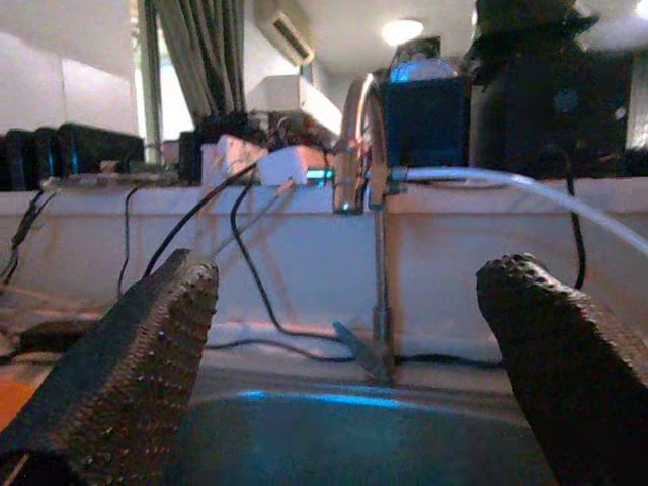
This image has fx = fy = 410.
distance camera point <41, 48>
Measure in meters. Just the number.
0.998
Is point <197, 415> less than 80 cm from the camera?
yes
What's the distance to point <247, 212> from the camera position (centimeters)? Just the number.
52.6
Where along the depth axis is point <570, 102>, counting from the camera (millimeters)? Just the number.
481
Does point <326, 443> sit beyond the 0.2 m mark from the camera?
yes
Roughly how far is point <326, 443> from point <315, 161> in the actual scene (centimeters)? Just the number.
33.6
